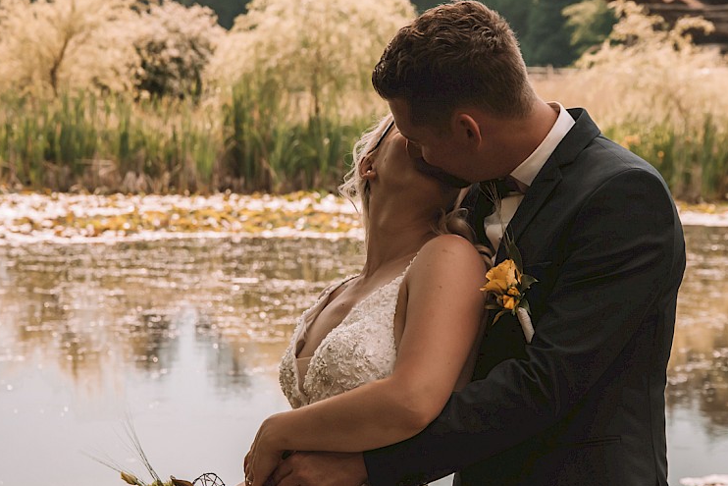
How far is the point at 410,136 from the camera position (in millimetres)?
2375

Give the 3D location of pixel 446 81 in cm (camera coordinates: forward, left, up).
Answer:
(225, -16, 30)

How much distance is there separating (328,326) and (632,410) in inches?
27.5

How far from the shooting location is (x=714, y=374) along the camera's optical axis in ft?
22.8

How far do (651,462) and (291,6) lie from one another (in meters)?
19.0

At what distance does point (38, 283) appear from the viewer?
32.1ft

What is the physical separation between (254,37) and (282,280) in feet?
36.9

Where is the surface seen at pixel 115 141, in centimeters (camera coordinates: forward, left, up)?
(1623, 334, 136)

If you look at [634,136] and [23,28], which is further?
[23,28]

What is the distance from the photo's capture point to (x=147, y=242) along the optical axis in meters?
12.3

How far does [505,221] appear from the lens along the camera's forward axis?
8.10 ft

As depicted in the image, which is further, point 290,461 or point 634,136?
point 634,136

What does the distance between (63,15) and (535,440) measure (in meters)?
22.6

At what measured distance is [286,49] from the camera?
799 inches

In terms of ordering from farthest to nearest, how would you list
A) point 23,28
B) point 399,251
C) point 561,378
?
point 23,28, point 399,251, point 561,378

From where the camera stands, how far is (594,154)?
2.35 meters

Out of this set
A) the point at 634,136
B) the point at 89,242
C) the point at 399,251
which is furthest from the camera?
the point at 634,136

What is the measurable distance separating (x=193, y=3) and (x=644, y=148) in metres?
46.2

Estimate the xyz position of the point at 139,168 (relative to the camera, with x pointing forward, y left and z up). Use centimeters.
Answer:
(1611, 299, 100)

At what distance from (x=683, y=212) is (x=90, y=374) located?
9.41m

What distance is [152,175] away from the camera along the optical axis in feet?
53.2

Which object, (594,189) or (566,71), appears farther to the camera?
(566,71)

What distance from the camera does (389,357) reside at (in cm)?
241
